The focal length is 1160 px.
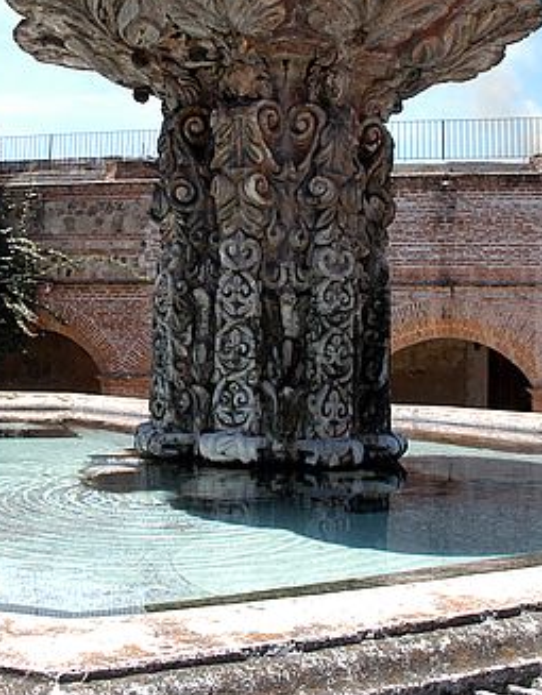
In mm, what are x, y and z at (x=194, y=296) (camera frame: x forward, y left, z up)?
(4878, 323, 216)

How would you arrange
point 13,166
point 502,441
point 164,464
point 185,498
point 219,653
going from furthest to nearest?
point 13,166, point 502,441, point 164,464, point 185,498, point 219,653

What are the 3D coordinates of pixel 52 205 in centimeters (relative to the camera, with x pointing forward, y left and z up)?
(1702, 325, 211)

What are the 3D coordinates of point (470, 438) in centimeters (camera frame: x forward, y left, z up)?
(681, -117, -53)

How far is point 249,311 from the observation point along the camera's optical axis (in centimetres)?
458

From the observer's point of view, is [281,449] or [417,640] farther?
[281,449]

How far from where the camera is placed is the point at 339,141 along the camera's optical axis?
4658 millimetres

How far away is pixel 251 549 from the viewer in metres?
3.32

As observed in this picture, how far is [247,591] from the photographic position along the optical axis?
2.67 metres

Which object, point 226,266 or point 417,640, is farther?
point 226,266

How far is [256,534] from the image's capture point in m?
3.59

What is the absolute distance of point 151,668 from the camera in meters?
1.77

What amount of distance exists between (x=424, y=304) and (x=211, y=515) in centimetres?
1223

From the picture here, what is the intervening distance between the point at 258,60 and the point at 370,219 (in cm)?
87

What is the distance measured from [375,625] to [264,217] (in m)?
2.79

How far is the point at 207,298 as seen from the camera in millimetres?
4824

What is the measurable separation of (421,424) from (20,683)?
5.63 meters

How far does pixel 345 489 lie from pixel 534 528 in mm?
888

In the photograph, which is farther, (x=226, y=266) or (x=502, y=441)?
(x=502, y=441)

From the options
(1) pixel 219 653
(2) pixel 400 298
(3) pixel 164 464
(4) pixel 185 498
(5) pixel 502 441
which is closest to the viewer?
(1) pixel 219 653

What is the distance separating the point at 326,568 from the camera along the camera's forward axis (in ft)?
9.95

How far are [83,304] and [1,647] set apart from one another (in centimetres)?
1527

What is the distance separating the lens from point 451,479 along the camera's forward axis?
501 cm
